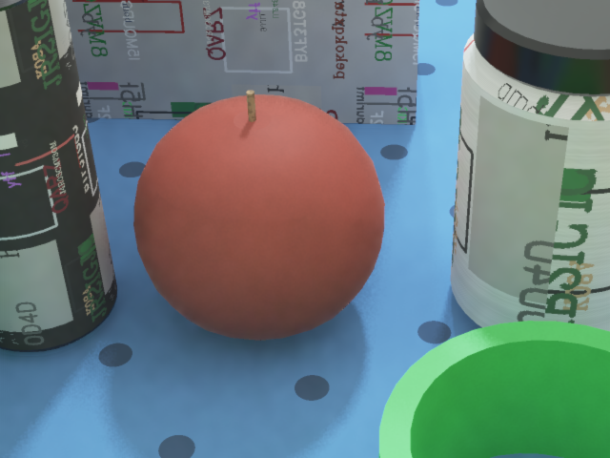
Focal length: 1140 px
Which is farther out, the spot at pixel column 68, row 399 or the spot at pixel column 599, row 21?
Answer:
The spot at pixel column 68, row 399, I'd say.
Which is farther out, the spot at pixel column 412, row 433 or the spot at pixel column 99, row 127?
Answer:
The spot at pixel column 99, row 127, I'd say.
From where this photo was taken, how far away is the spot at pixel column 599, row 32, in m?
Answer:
It's roughly 0.317 m from the lens.
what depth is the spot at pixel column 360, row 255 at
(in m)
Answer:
0.360 m from the camera.
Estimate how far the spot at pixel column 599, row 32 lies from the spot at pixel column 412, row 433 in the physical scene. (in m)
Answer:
My estimate is 0.122 m.
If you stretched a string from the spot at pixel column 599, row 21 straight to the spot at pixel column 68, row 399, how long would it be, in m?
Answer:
0.204 m
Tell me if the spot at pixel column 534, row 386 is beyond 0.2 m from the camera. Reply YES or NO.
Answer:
YES
